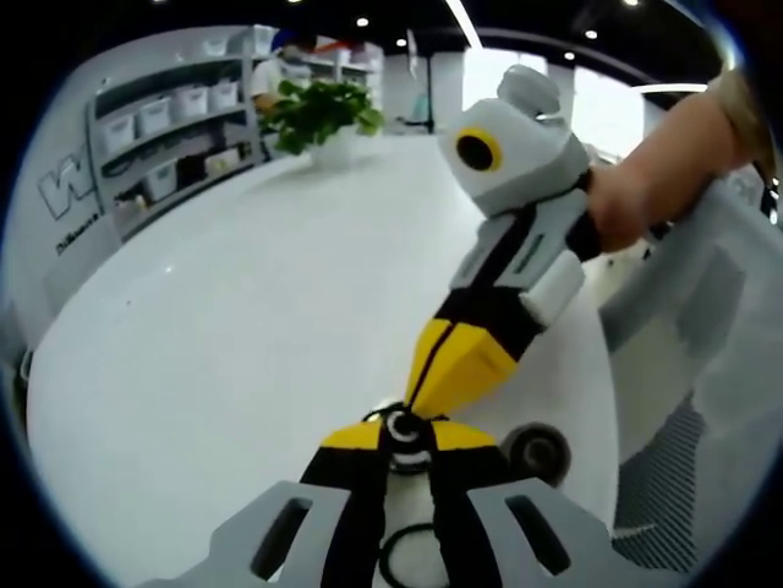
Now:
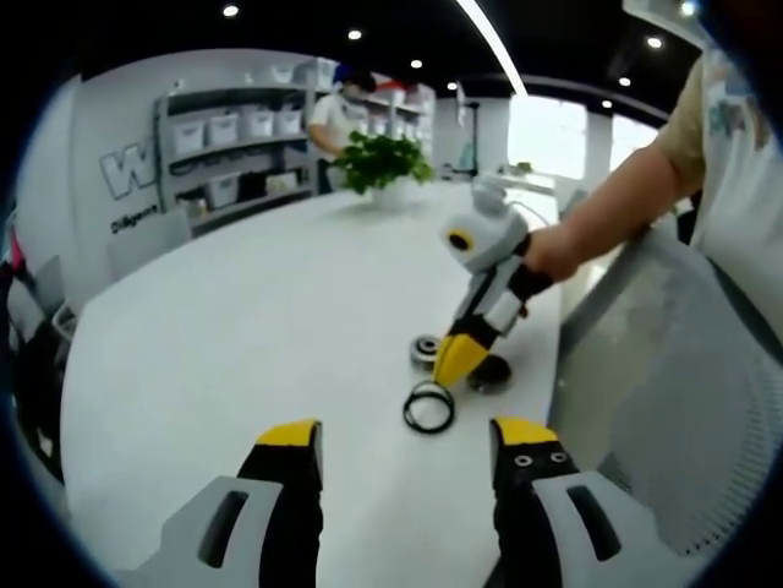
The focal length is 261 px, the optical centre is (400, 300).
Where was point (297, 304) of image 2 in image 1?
[196, 334]
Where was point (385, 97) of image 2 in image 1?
[330, 57]
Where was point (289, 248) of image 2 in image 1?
[205, 237]
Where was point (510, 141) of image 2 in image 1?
[465, 94]
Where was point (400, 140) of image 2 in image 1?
[341, 84]
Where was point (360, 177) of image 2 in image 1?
[294, 133]
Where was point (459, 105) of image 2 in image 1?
[411, 56]
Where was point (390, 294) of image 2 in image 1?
[330, 296]
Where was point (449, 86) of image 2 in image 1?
[398, 43]
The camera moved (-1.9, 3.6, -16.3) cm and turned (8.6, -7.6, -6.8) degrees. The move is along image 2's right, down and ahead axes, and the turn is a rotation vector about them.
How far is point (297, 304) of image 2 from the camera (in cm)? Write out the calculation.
Match in image 1: (196, 334)
Lens distortion: too large to triangulate
Depth by eye: about 37.8 cm
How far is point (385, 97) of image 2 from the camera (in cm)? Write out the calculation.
Match in image 1: (330, 57)
Lens distortion: too large to triangulate
Depth by eye: about 286.4 cm
